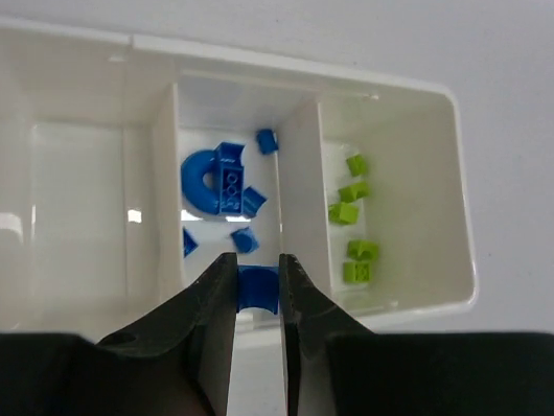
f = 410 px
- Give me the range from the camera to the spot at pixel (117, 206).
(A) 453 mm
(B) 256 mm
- B
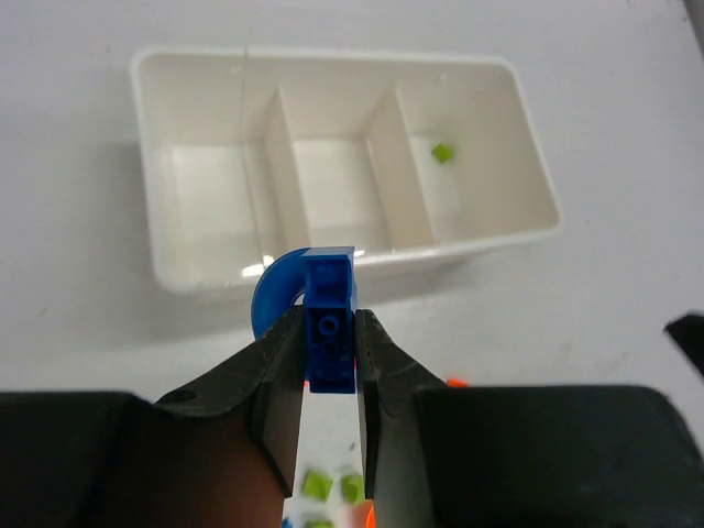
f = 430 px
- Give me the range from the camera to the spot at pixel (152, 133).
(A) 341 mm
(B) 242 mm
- B
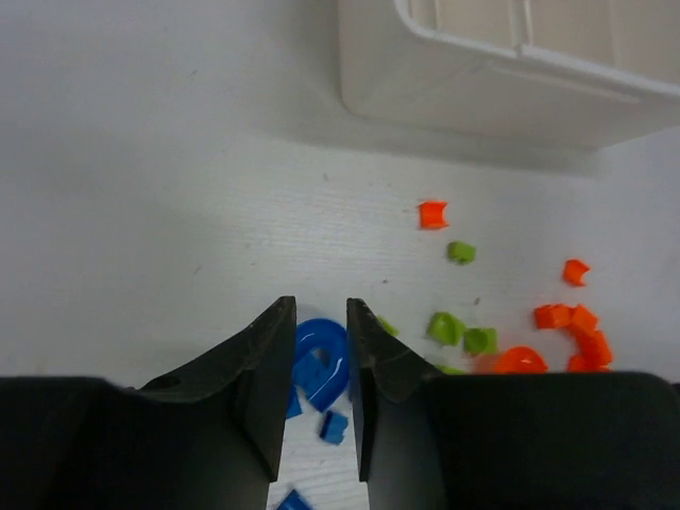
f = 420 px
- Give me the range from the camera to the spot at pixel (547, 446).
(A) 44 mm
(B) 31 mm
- B
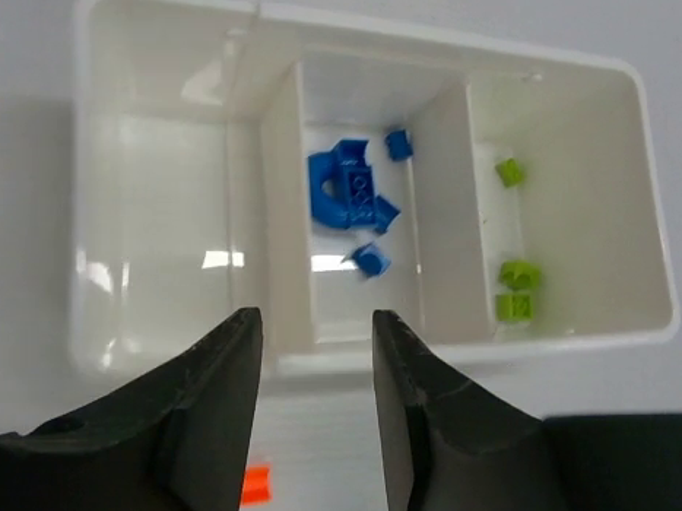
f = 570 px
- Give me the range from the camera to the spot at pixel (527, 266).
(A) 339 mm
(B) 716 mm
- A
